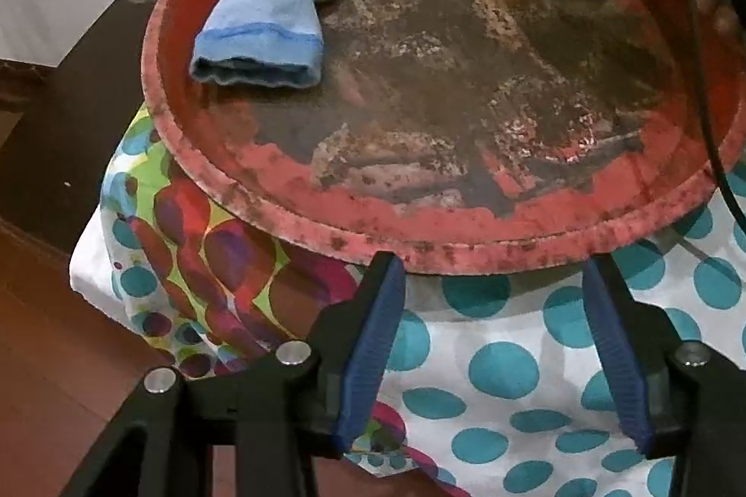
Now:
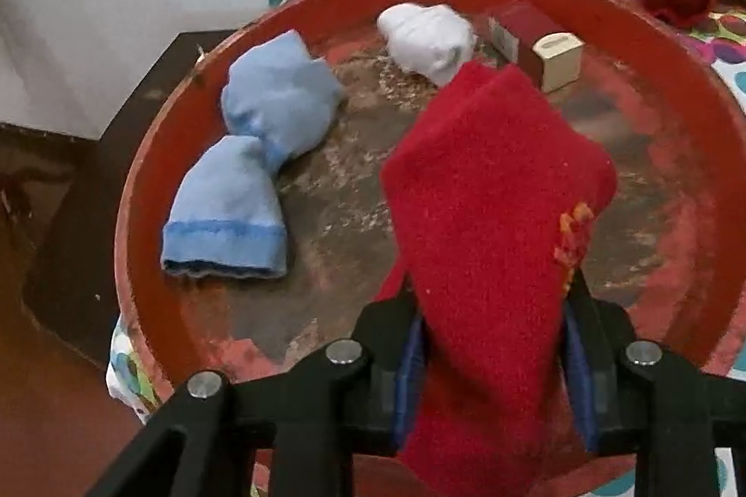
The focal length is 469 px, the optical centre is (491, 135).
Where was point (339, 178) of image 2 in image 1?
[367, 18]
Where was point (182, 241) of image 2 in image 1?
[219, 44]
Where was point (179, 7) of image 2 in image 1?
out of view
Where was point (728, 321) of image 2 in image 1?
[729, 124]
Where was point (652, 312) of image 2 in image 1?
[655, 136]
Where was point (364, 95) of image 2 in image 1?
out of view
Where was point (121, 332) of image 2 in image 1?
[122, 153]
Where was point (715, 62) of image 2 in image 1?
out of view
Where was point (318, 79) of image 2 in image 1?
out of view
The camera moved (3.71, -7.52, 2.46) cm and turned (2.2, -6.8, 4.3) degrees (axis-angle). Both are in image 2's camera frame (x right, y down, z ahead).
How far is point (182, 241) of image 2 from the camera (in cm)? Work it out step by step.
Same point in image 1: (219, 44)
Lens distortion: too large to triangulate
Depth by eye ≈ 17.8 cm
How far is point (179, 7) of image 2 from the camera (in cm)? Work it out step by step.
Same point in image 1: out of view, so can't triangulate
Depth by eye ≈ 59.1 cm
